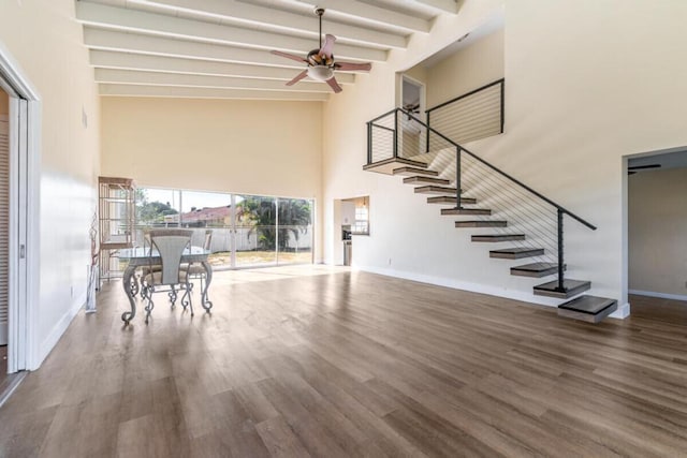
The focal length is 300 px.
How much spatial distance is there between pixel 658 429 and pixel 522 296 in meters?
3.00

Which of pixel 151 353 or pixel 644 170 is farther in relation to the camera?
pixel 644 170

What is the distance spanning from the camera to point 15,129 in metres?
2.24

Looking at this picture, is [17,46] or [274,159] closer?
[17,46]

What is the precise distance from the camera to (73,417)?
1.72 m

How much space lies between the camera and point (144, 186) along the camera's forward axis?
254 inches

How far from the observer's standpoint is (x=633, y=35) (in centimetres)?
350

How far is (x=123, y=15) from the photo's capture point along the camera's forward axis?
409 centimetres

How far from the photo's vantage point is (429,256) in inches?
233

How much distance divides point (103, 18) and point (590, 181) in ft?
21.9

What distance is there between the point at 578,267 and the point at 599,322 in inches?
30.7

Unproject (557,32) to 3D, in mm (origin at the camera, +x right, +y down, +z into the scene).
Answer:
(2922, -2680, 4121)

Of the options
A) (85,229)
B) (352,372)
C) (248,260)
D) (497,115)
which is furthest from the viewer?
(248,260)

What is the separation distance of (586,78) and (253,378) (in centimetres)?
512

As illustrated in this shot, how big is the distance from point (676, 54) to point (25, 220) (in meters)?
6.29

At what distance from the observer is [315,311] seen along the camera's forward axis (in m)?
3.90

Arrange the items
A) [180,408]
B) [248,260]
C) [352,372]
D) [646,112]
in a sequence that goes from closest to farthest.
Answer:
1. [180,408]
2. [352,372]
3. [646,112]
4. [248,260]

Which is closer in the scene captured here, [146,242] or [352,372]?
[352,372]

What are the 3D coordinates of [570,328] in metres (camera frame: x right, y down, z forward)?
(2.45, 1.08, 3.26)

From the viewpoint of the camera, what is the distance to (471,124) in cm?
608

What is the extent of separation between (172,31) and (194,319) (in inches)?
158

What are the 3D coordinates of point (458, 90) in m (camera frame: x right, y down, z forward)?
(2.63, -3.16, 6.89)

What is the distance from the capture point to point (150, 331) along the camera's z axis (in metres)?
3.14
